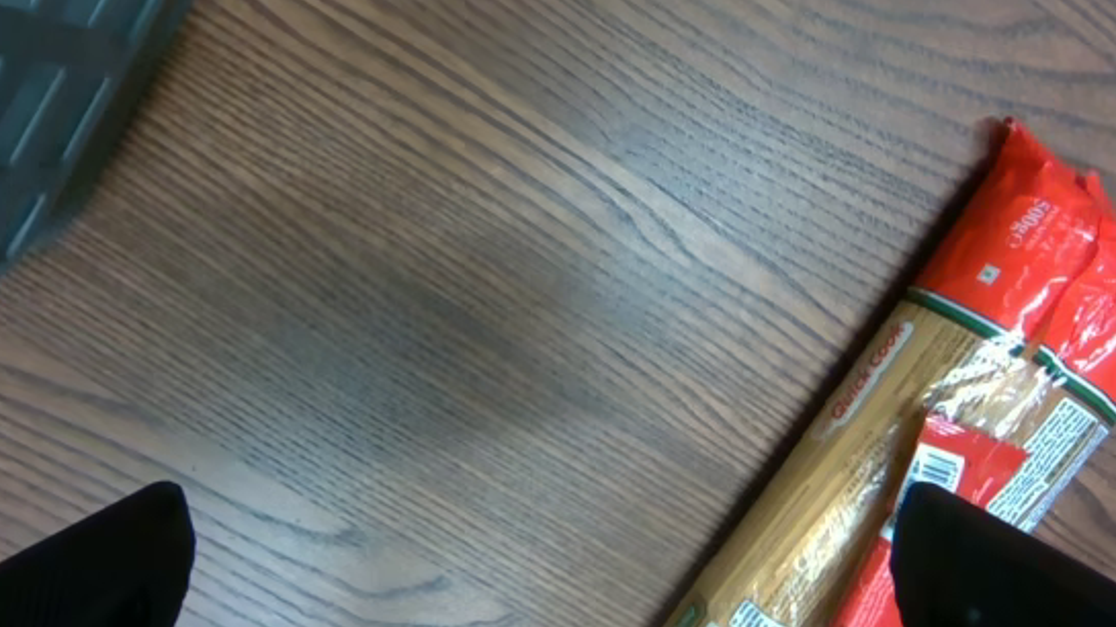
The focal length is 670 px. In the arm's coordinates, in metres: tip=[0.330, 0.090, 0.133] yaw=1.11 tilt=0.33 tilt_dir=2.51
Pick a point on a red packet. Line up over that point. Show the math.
Red packet: at (965, 460)
Where the gripper would land: (507, 326)
Error right in the picture ~ 0.143 m
Error up in the picture ~ -0.034 m
Picture right, in the arm's axes = (cos(yaw), sin(yaw)) = (cos(1.11), sin(1.11)) = (0.445, 0.896)
Picture up, in the arm's axes = (-sin(yaw), cos(yaw)) = (-0.896, 0.445)
Move = error right * picture right + error up * picture up = 0.143 * (0.445, 0.896) + (-0.034) * (-0.896, 0.445) = (0.094, 0.113) m
Target = tip + move = (0.330, 0.090) + (0.094, 0.113) = (0.424, 0.203) m
Distance to move = sqrt(0.094**2 + 0.113**2) = 0.147 m
Lined up before the move (within 0.02 m)? 0.147 >= 0.02, so no
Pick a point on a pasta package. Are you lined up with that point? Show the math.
Pasta package: at (1033, 324)
Where the gripper would land: (507, 326)
Error right in the picture ~ 0.166 m
Error up in the picture ~ 0.008 m
Picture right, in the arm's axes = (cos(yaw), sin(yaw)) = (cos(1.11), sin(1.11)) = (0.445, 0.896)
Picture up, in the arm's axes = (-sin(yaw), cos(yaw)) = (-0.896, 0.445)
Move = error right * picture right + error up * picture up = 0.166 * (0.445, 0.896) + 0.008 * (-0.896, 0.445) = (0.067, 0.152) m
Target = tip + move = (0.330, 0.090) + (0.067, 0.152) = (0.397, 0.242) m
Distance to move = sqrt(0.067**2 + 0.152**2) = 0.166 m
Lined up (within 0.02 m)? 0.166 >= 0.02, so no
